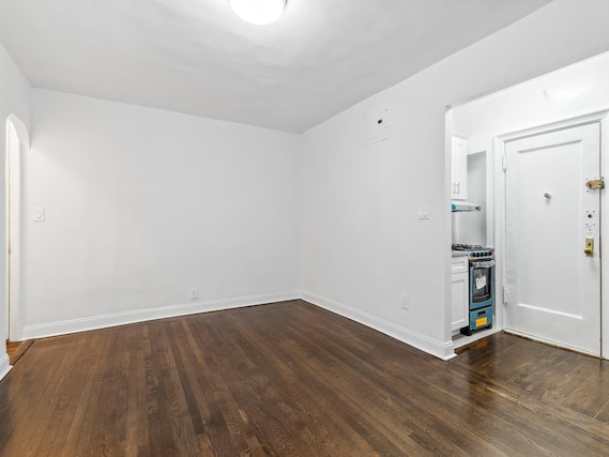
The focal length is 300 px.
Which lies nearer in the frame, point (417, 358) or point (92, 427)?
point (92, 427)

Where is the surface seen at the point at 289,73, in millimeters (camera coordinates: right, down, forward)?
(-139, -1493, 2925)

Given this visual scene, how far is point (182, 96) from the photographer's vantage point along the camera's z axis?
3524 mm

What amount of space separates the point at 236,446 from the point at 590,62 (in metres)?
4.14

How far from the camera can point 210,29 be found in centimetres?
226

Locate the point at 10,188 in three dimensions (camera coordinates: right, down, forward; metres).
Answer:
(-3.02, -0.41, 3.24)

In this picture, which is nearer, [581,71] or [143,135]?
[581,71]

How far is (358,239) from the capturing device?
3735 mm

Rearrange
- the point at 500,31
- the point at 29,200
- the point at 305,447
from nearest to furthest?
the point at 305,447, the point at 500,31, the point at 29,200

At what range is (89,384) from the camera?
7.66ft

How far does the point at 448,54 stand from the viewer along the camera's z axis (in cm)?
255

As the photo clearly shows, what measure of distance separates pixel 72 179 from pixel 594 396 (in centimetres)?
512

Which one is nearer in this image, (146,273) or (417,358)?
(417,358)

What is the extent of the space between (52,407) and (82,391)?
20 cm

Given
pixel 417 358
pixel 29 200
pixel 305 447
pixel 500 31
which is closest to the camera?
pixel 305 447

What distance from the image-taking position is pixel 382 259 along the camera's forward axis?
11.0 ft

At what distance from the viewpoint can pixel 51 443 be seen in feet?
5.61

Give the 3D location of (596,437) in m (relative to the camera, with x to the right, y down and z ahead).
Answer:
(1.63, 1.16, 1.63)

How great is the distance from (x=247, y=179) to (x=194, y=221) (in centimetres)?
97

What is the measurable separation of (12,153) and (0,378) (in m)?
2.19

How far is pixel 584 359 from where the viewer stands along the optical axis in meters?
2.61

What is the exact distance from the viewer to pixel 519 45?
210 centimetres

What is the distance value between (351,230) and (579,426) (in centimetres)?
261
